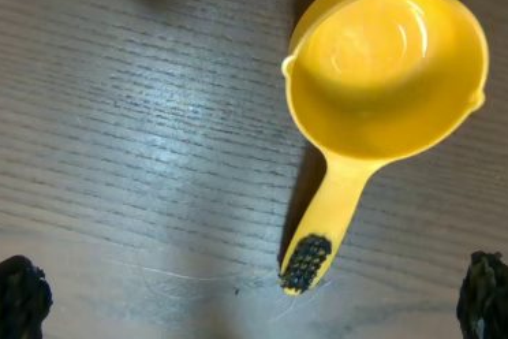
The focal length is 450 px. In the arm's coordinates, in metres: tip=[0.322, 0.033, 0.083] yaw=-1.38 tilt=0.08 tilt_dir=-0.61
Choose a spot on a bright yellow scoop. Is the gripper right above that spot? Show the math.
Bright yellow scoop: pixel (385, 64)
Spot straight below the gripper: (243, 122)
Gap right in the image ≈ 0.054 m
Gap up in the image ≈ 0.025 m
Image right, in the arm's axes = (cos(yaw), sin(yaw)) = (cos(-1.38), sin(-1.38)) = (0.190, -0.982)
Image up, in the arm's axes = (-sin(yaw), cos(yaw)) = (0.982, 0.190)
Move = gap right * image right + gap up * image up = 0.054 * (0.190, -0.982) + 0.025 * (0.982, 0.190) = (0.035, -0.048) m
New position = tip + move = (0.322, 0.033) + (0.035, -0.048) = (0.357, -0.015) m
Distance to move = sqrt(0.035^2 + (-0.048)^2) = 0.059 m
Lined up (within 0.02 m)? 0.059 >= 0.02, so no
